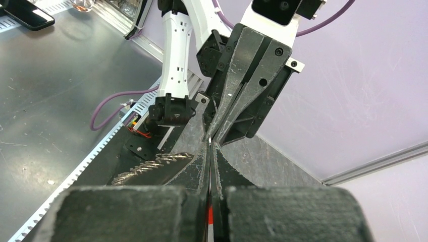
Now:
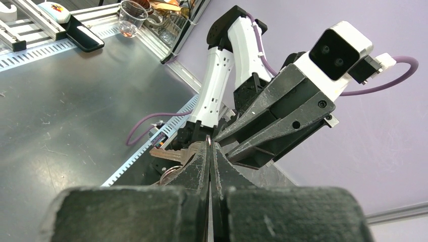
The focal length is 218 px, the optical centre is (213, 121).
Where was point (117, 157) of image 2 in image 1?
[86, 141]
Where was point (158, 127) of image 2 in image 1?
[128, 106]
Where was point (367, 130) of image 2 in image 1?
[342, 88]
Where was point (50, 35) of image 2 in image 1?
out of view
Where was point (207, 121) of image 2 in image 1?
[177, 92]
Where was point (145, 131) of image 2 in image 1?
[114, 112]
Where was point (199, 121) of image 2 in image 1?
[169, 94]
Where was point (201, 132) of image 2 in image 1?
[173, 105]
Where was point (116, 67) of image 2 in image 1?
[73, 46]
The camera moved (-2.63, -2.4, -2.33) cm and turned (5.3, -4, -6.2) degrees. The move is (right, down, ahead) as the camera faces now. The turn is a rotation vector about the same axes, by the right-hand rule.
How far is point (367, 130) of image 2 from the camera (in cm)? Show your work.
Same point in image 1: (342, 88)
Lens distortion: small
Corrected for the turn = (342, 88) rotated by (-5.3, 4, 6.2) degrees = (364, 123)
Shift in y = 123 - 130 = -7 px, too small to triangulate
Estimated depth: about 69.3 cm
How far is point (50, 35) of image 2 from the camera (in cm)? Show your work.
Same point in image 1: out of view, so can't triangulate
Estimated depth: about 59.2 cm
